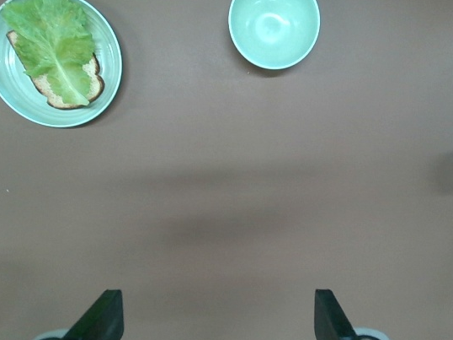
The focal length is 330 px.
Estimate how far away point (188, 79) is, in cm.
53.0
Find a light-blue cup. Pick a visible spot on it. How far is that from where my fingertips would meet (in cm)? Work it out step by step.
Where the fingertips would meet: at (219, 296), depth ≈ 16.4 cm
Light-blue cup: at (274, 15), depth ≈ 50.7 cm
Forward = object depth - fingertip depth = 50.7 - 16.4 = 34.3 cm
Right of the fingertips ≈ 6.3 cm
Down from the fingertips ≈ -30.8 cm
Straight-line distance = sqrt(forward^2 + right^2 + down^2) = sqrt(34.3^2 + 6.3^2 + (-30.8)^2) = 46.5 cm
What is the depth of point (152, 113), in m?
0.536
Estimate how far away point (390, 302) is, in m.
0.638
